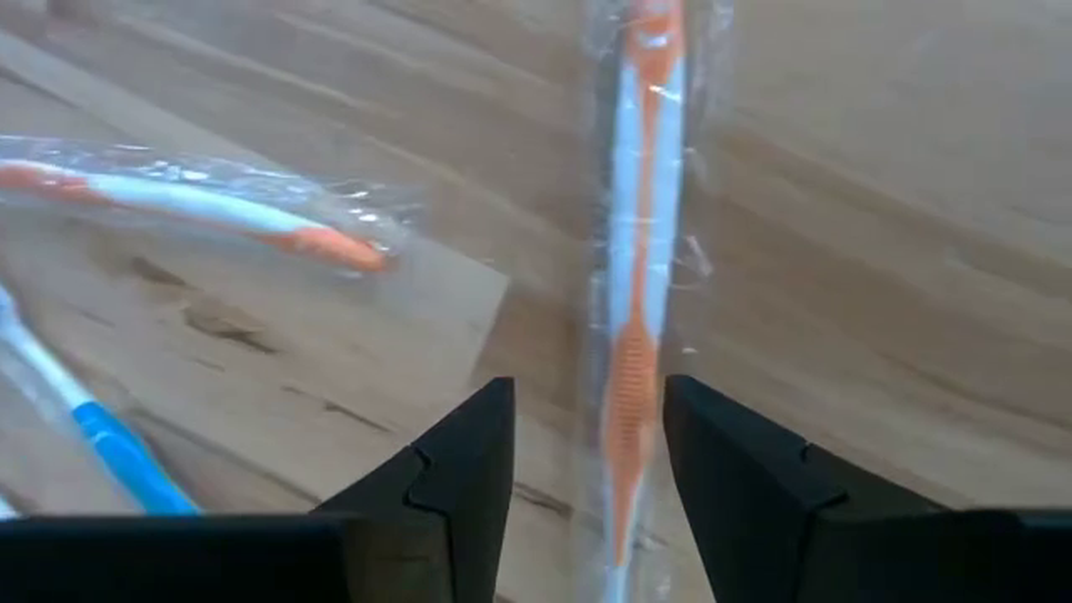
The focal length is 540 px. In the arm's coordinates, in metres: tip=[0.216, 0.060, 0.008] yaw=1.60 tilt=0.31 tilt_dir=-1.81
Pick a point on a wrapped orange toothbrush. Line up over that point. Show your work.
Wrapped orange toothbrush: at (633, 319)
Going straight down, the gripper lands at: (615, 361)
Error right in the image ≈ 0.004 m
Error up in the image ≈ 0.011 m
Image right, in the arm's axes = (cos(yaw), sin(yaw)) = (cos(1.60), sin(1.60)) = (-0.029, 1.000)
Image up, in the arm's axes = (-sin(yaw), cos(yaw)) = (-1.000, -0.029)
Move = error right * image right + error up * image up = 0.004 * (-0.029, 1.000) + 0.011 * (-1.000, -0.029) = (-0.011, 0.004) m
New position = tip + move = (0.216, 0.060) + (-0.011, 0.004) = (0.205, 0.064) m
Distance to move = sqrt((-0.011)^2 + 0.004^2) = 0.012 m
Lined up already (within 0.02 m)? 0.012 < 0.02, so yes
